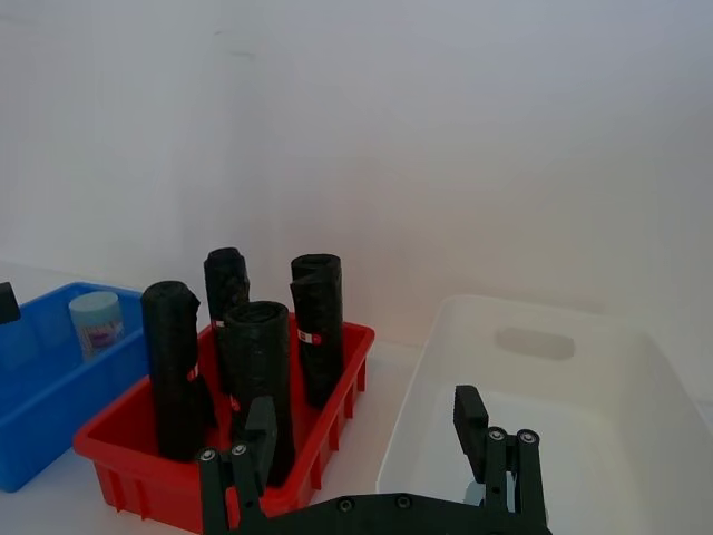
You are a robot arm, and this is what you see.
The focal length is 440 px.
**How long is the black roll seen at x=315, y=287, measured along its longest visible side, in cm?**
15.7

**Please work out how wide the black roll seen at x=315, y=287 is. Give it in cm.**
4.1

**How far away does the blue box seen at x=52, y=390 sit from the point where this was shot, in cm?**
37.2

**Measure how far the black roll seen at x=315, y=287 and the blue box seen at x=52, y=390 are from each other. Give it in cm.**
24.1

